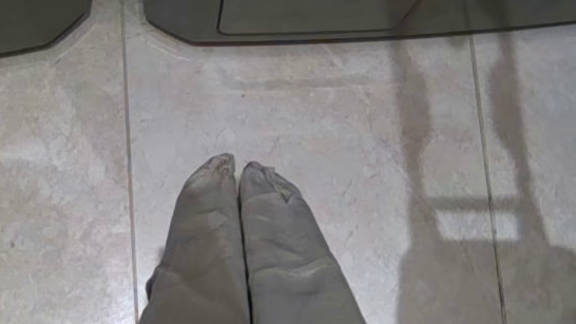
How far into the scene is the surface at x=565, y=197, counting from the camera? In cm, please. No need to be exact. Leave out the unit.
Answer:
69
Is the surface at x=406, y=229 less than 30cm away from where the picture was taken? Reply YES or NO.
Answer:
NO
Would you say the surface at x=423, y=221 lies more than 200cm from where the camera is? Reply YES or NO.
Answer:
NO
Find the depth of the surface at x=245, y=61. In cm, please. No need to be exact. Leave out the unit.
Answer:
67
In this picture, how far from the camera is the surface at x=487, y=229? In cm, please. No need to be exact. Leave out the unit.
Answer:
67
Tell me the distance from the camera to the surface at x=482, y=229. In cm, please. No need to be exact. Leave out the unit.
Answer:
67
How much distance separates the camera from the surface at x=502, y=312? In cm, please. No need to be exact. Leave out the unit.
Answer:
66
